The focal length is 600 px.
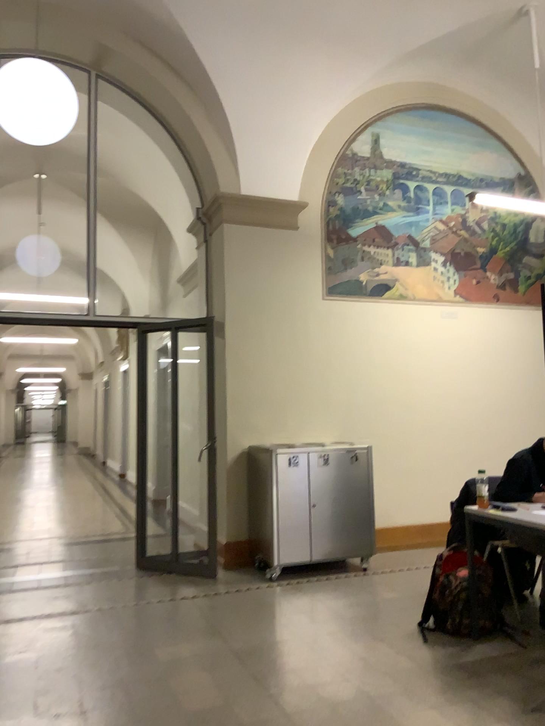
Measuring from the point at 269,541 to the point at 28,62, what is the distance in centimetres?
361

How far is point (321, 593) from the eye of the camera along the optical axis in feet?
13.4

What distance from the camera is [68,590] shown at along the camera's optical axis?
4289 millimetres

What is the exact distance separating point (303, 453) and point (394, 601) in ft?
4.29

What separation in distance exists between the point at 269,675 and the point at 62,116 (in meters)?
3.21

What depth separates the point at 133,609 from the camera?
3855 millimetres

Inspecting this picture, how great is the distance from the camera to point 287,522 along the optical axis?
184 inches

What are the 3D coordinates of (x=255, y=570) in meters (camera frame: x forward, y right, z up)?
(4.74, -0.12, -1.69)

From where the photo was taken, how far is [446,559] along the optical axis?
3.63 metres

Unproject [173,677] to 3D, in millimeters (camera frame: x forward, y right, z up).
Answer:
(2861, -466, -1532)

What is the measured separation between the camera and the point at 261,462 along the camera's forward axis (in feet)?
16.2

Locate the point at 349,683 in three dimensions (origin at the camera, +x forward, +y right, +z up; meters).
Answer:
(2.76, 0.36, -1.50)

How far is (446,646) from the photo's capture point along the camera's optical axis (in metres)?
3.15

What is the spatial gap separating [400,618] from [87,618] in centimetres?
190

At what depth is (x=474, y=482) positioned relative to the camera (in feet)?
12.6

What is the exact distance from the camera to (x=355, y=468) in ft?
16.4
